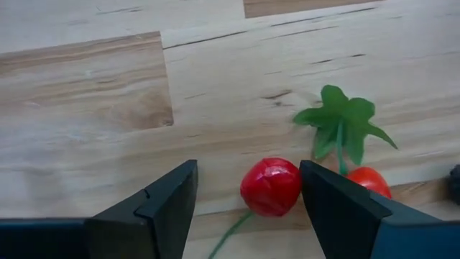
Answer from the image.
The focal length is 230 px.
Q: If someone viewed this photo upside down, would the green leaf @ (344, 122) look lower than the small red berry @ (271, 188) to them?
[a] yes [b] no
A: a
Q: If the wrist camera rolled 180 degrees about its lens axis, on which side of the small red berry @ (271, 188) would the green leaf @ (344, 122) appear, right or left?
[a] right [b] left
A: b
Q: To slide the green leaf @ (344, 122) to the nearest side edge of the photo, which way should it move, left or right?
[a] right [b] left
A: a
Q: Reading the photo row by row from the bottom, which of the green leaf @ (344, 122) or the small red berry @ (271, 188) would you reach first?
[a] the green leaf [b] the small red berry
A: b
